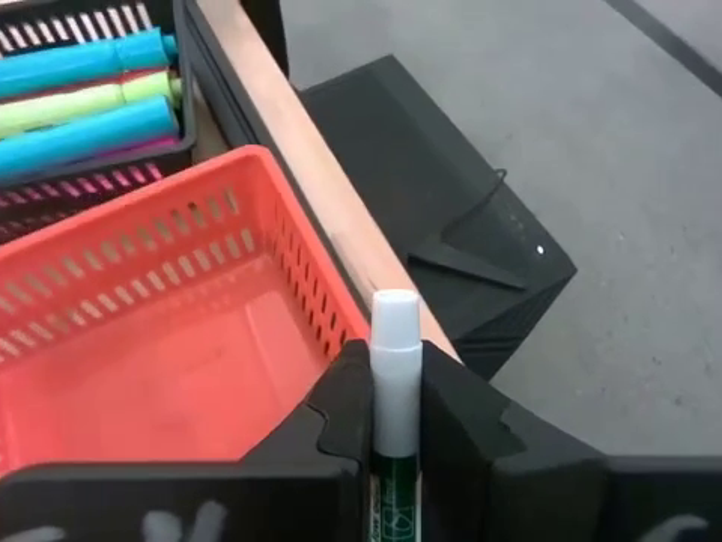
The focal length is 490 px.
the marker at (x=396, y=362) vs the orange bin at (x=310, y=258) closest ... the marker
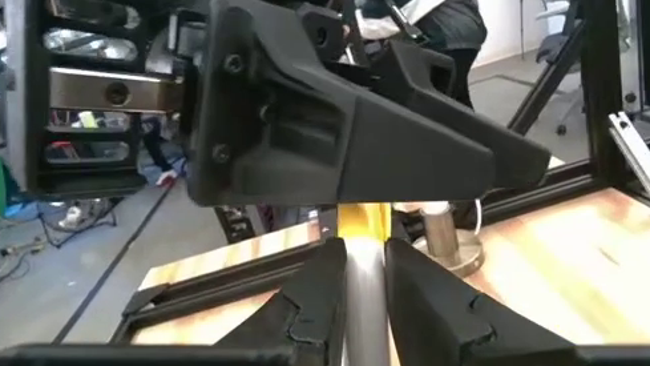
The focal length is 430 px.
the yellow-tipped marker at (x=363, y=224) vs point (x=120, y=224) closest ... the yellow-tipped marker at (x=363, y=224)
